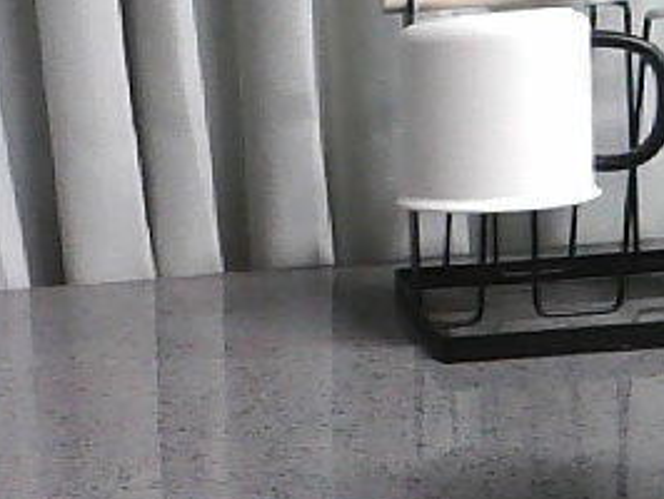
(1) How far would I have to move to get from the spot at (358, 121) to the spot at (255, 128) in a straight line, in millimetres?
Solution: 68 millimeters
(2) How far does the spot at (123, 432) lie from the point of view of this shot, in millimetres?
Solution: 524 millimeters
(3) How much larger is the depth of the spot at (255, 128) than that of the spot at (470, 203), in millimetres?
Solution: 218 millimeters
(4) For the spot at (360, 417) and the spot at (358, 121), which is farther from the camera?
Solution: The spot at (358, 121)
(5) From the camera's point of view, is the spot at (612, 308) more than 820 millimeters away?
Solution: No
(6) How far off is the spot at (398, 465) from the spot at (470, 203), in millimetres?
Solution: 137 millimeters
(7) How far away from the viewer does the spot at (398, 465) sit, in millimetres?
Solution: 485 millimeters
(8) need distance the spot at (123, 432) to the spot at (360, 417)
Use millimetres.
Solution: 104 millimeters
